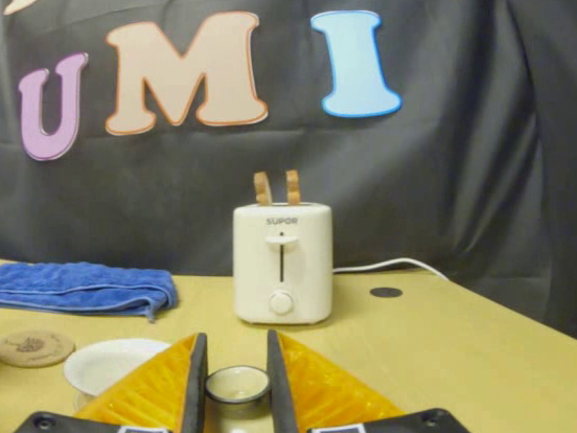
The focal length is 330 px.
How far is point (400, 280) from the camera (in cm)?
58.0
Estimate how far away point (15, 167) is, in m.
0.806
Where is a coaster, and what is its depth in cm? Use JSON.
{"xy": [32, 348], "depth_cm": 28.0}
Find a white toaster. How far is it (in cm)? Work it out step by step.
Position in the image: (283, 231)
Endpoints: (233, 263), (331, 263)
Apparent size = 331 - 233 = 98 px
True size ~ 12.5 cm
Depth = focal length * true size / apparent size = 330 * 12.5 / 98 = 42.1 cm
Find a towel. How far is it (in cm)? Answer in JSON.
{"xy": [74, 289], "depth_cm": 45.5}
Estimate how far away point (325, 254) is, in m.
0.403
